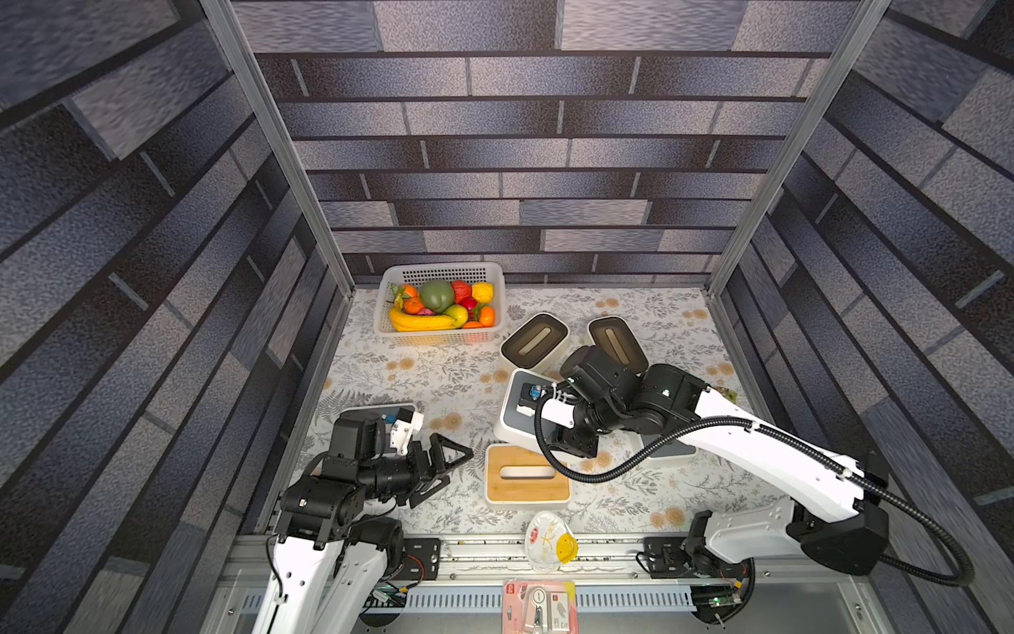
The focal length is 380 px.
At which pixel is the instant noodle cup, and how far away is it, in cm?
(551, 545), 69.1 cm
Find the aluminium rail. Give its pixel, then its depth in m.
(600, 551), 0.781 m
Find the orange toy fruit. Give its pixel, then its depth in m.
(487, 315), 1.085 m
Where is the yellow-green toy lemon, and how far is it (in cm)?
(458, 311), 106.1 cm
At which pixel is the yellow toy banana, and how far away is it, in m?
(402, 322), 1.020 m
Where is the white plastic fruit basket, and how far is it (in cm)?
(419, 302), 110.0 cm
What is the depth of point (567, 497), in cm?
77.6
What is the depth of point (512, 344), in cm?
103.2
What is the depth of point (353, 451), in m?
0.519
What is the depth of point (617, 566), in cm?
75.4
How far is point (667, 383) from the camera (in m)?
0.469
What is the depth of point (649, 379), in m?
0.504
